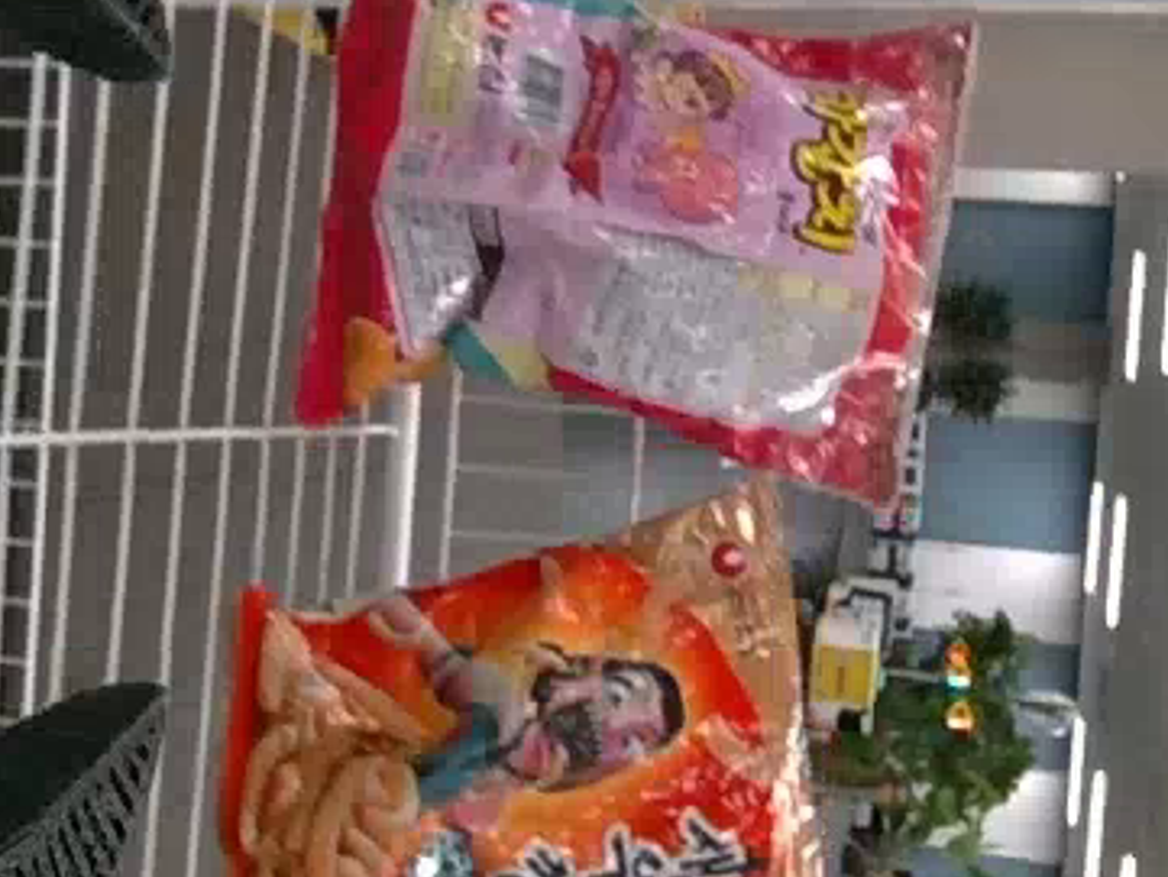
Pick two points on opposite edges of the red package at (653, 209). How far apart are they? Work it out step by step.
Real size ≈ 21.1 cm
Edge pixels: (338, 163), (937, 251)
Apparent size = √((937 - 338)² + (251 - 163)²) = 605 px
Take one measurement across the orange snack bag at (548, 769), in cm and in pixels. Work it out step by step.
Real size ≈ 19.9 cm
Edge pixels: (225, 839), (801, 715)
Apparent size = √((801 - 225)² + (839 - 715)²) = 589 px
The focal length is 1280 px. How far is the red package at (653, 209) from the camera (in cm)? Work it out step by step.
Depth = focal length × real size / apparent size = 1280 × 21.1 / 605 = 44.6 cm
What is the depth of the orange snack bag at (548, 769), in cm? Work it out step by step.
Depth = focal length × real size / apparent size = 1280 × 19.9 / 589 = 43.2 cm
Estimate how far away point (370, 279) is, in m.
0.420
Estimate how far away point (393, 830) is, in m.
0.398
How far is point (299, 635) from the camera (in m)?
0.403
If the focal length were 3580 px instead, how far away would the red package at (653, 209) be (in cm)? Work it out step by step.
Depth = focal length × real size / apparent size = 3580 × 21.1 / 605 = 124.9 cm
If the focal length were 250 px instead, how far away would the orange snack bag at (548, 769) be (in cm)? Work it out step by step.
Depth = focal length × real size / apparent size = 250 × 19.9 / 589 = 8.4 cm
